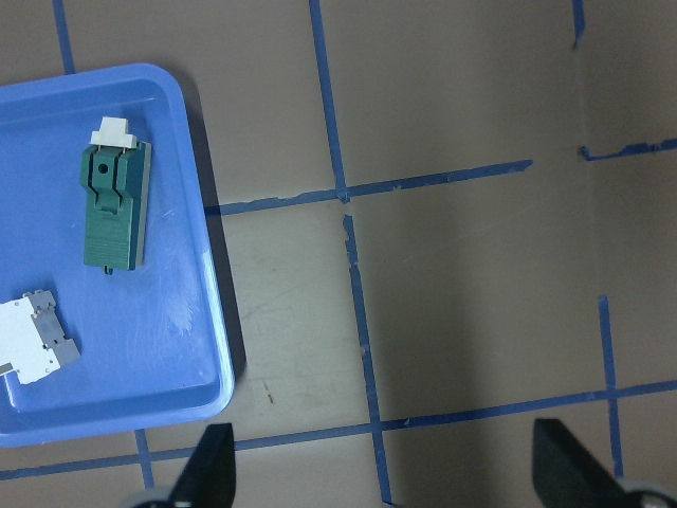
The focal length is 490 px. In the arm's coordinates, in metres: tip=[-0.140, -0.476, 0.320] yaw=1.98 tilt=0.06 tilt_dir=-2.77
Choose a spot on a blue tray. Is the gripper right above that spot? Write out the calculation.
Blue tray: pixel (153, 367)
Spot straight below the gripper: (356, 295)
Offset right in the picture ≈ -0.204 m
Offset up in the picture ≈ -0.068 m
Picture right, in the arm's axes = (cos(yaw), sin(yaw)) = (cos(1.98), sin(1.98)) = (-0.398, 0.917)
Picture up, in the arm's axes = (-sin(yaw), cos(yaw)) = (-0.917, -0.398)
Move = offset right × picture right + offset up × picture up = -0.204 × (-0.398, 0.917) + (-0.068) × (-0.917, -0.398) = (0.144, -0.160) m
New position = tip + move = (-0.140, -0.476) + (0.144, -0.160) = (0.004, -0.636) m
Length of the move = √(0.144² + (-0.160)²) = 0.215 m
Lined up (within 0.02 m)? 0.215 ≥ 0.02, so no
